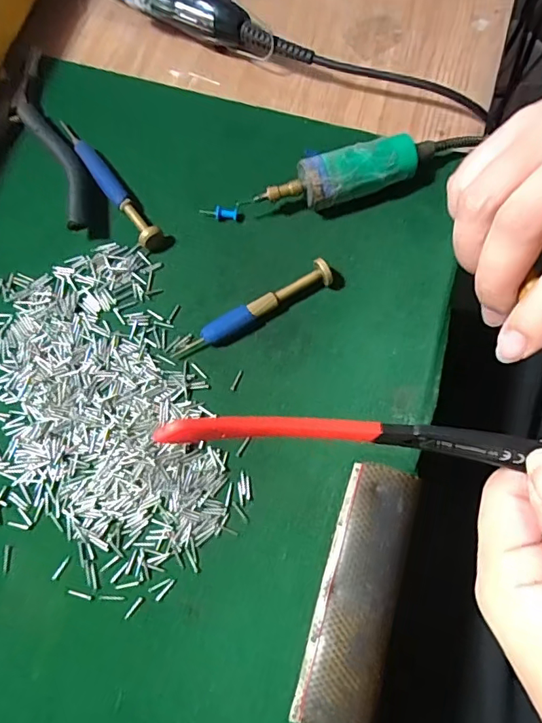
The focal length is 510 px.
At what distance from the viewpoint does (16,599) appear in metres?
0.25

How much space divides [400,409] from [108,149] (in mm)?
242

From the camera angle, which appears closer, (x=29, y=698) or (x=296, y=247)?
(x=29, y=698)

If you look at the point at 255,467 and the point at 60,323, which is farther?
the point at 60,323

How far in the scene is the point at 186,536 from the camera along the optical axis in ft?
0.82

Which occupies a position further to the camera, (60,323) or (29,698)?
(60,323)

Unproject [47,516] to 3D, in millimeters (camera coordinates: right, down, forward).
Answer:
(-113, 78, 256)

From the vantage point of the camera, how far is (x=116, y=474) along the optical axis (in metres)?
0.26

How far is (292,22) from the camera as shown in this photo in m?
0.36

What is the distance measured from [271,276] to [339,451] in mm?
107

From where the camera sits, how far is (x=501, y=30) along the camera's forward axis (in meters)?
0.33

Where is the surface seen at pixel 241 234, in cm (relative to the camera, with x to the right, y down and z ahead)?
(-1.8, -7.6, 30.4)

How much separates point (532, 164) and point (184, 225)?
0.20 meters

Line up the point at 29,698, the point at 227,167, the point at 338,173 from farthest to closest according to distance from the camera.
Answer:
the point at 227,167 → the point at 338,173 → the point at 29,698

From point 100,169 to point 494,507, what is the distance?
0.28 meters

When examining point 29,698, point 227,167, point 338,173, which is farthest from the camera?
point 227,167

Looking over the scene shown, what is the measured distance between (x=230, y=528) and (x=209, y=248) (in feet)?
0.52

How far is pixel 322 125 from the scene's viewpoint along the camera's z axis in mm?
326

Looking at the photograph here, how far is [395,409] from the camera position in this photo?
265 mm

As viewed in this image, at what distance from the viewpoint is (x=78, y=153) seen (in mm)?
315

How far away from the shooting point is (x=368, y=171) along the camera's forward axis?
0.935ft

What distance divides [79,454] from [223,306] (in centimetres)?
11.2

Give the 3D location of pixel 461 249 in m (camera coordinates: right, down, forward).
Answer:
(0.073, -0.043, 0.194)
